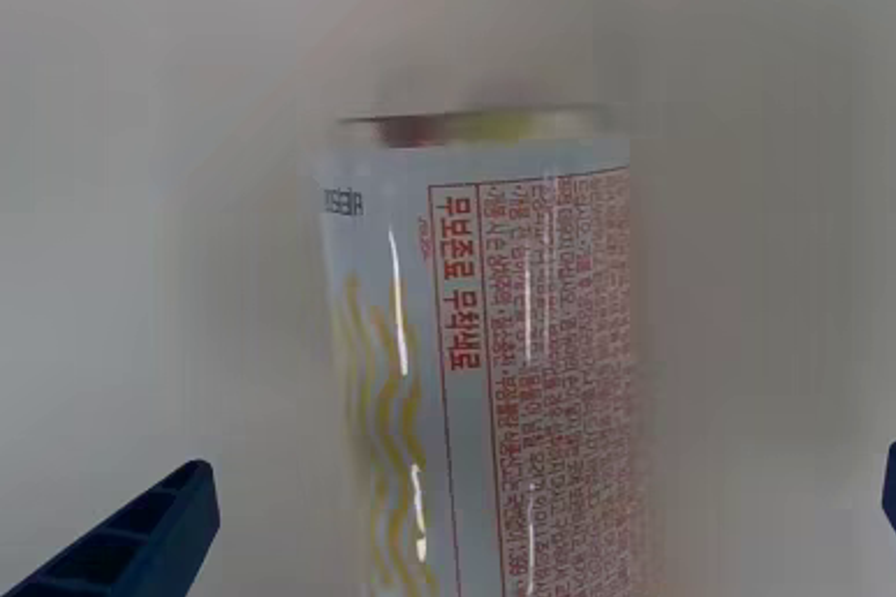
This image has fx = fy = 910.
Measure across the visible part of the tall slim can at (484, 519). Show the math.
Physical size ~ 4.5 cm
Edges: (369, 526), (637, 511)
Size in pixels = sqrt((637 - 369)**2 + (526 - 511)**2) = 268 px
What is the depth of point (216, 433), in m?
0.202
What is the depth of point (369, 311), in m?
0.136
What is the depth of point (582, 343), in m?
0.140
